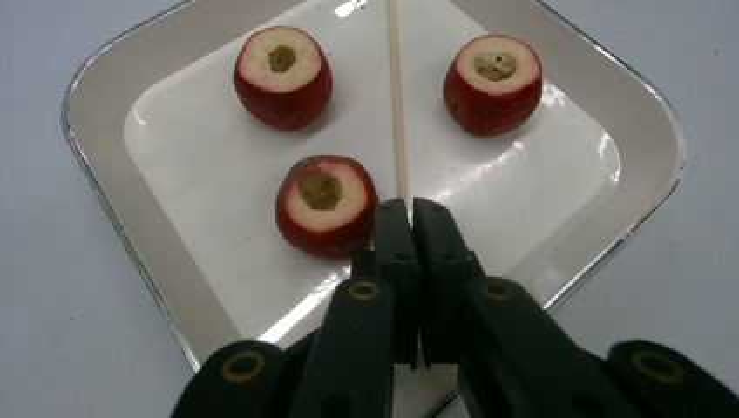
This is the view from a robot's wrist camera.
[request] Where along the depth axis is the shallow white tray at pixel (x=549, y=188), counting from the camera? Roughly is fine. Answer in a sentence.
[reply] It's about 5 in away.
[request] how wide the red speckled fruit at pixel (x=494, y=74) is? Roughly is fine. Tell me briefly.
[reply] 1 in
